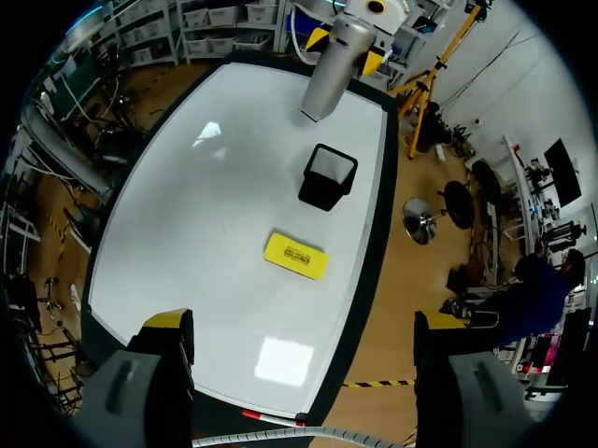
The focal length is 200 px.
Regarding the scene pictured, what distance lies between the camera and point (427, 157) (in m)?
1.613

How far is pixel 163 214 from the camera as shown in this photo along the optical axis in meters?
0.335

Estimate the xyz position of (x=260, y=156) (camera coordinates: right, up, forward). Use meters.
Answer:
(-0.095, 0.157, 0.401)

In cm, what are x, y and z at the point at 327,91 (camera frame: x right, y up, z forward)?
(3.3, 19.5, 22.8)

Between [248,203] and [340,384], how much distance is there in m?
0.423

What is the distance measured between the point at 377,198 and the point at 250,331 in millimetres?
386

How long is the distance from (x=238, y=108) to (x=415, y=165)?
65.19 inches

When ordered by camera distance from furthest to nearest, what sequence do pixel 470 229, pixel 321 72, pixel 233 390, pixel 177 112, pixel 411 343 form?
1. pixel 470 229
2. pixel 411 343
3. pixel 177 112
4. pixel 233 390
5. pixel 321 72

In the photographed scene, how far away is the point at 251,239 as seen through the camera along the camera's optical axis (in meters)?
0.357

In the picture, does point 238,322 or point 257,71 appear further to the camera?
point 257,71

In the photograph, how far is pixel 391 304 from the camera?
3.891 feet

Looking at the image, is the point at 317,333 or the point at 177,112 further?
the point at 177,112

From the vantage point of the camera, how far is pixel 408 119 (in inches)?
66.25

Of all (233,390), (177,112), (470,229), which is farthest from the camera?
(470,229)

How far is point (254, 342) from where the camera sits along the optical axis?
31.0cm

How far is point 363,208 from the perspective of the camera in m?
0.411

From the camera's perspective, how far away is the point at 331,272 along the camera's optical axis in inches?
14.45

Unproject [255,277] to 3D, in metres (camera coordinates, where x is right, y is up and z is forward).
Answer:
(-0.087, -0.089, 0.341)

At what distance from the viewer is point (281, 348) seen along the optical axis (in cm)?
31.5

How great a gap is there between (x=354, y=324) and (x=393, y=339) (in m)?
1.108

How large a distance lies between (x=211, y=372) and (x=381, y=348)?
121.5 centimetres

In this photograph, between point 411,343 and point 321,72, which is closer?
point 321,72

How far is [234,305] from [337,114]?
0.527 m
